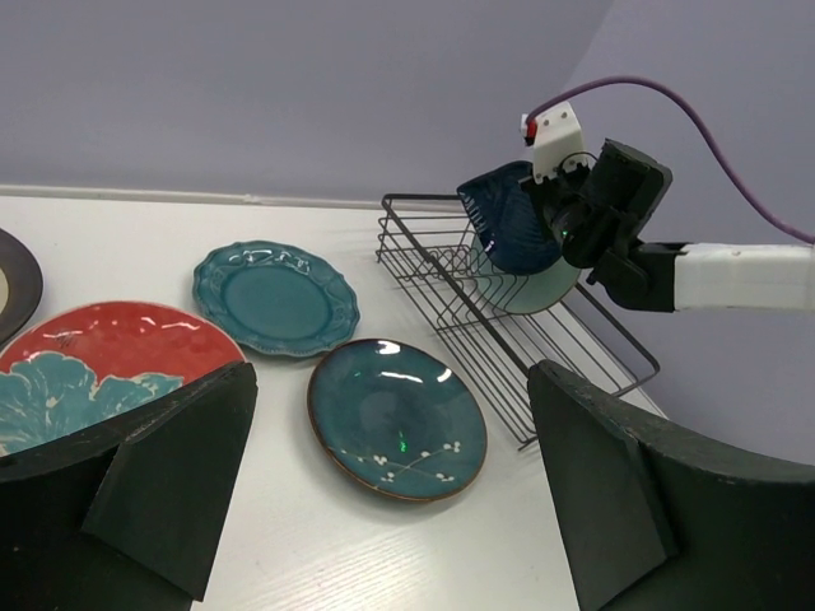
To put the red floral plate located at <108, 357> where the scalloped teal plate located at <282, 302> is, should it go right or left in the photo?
Right
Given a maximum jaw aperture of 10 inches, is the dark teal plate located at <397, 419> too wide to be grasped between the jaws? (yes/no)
No
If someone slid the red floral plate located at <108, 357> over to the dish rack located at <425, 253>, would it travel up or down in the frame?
Up
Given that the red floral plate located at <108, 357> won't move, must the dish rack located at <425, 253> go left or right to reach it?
Left
